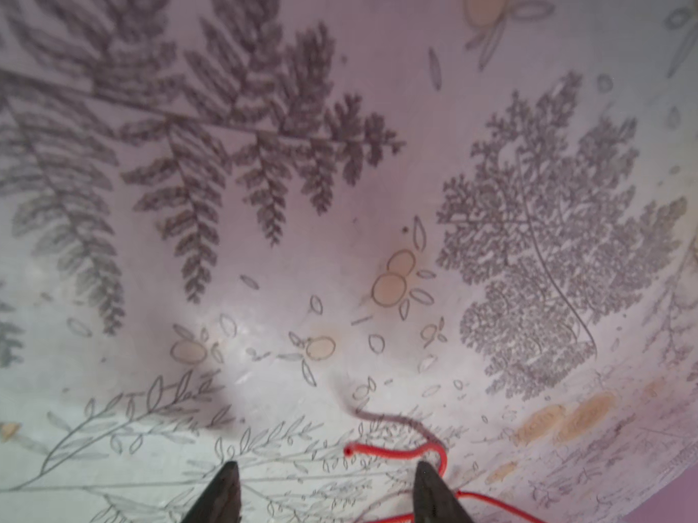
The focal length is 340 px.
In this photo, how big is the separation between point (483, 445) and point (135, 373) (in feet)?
0.521

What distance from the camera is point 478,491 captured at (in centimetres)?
19.7

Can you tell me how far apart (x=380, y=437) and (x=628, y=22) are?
0.427 feet

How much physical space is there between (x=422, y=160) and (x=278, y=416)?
0.256 feet

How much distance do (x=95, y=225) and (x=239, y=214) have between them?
0.025 m

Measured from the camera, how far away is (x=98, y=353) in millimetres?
69

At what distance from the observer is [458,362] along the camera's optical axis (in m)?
0.122

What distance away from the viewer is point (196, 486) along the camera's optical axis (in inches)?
4.02

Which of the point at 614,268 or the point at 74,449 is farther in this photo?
the point at 614,268

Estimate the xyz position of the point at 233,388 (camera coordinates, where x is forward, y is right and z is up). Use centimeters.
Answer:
(8.8, -3.1, -3.2)

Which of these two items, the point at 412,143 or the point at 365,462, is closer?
the point at 412,143

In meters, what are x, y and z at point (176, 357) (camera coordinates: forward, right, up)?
(0.077, -0.041, -0.021)

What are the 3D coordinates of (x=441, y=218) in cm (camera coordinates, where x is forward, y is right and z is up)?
(8.8, 2.3, 1.0)

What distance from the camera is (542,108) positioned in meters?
0.084

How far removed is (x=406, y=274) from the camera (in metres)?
0.092

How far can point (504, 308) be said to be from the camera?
0.117m

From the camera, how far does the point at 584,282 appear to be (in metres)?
0.127

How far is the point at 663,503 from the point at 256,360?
25.44 inches

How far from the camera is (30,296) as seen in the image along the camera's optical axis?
0.059 m

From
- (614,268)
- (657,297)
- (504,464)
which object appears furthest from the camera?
(504,464)

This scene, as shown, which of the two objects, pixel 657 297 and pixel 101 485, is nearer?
pixel 101 485

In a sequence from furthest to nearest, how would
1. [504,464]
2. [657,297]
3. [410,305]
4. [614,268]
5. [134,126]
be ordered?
[504,464] > [657,297] > [614,268] > [410,305] > [134,126]

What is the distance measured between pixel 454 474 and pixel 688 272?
0.437ft
